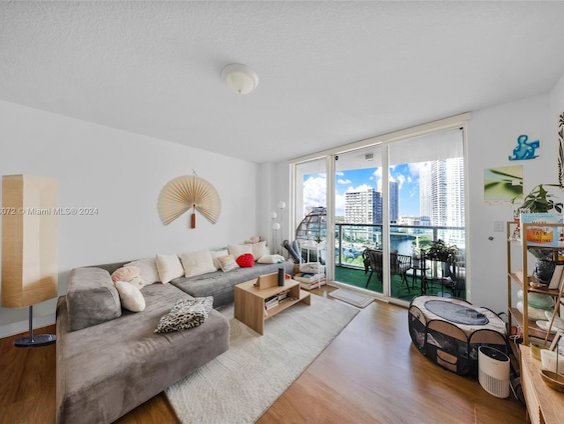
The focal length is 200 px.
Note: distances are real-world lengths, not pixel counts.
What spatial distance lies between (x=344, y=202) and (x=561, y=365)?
9.39 ft

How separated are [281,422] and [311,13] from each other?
2.50m

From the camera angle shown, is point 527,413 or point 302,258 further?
point 302,258

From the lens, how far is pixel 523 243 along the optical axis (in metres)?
1.25

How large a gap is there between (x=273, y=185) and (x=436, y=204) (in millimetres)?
3113

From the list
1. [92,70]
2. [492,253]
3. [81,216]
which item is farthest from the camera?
[81,216]

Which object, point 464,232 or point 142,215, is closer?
point 464,232

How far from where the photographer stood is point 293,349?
76.7 inches

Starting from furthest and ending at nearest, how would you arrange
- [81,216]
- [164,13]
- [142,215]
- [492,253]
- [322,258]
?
[322,258] > [142,215] > [81,216] > [492,253] > [164,13]

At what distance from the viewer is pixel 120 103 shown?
7.31 feet

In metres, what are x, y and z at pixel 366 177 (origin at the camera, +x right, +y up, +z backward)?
(1.46, 0.59, -3.40)

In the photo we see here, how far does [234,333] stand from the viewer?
87.7 inches

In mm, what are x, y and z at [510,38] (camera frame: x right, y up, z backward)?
(1517, 1146, -1279)

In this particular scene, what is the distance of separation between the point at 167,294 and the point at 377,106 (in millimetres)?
3197

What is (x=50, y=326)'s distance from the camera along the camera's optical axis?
8.06 ft

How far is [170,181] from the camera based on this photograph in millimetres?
3371

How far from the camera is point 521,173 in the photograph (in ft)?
6.53

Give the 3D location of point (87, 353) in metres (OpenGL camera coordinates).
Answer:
(-1.29, -0.94, -1.41)

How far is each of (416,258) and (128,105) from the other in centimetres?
417

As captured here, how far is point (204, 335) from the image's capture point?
1.70m

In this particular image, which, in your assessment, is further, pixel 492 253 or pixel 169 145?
pixel 169 145

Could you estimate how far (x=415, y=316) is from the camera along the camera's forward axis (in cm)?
188

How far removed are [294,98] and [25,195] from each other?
272 centimetres
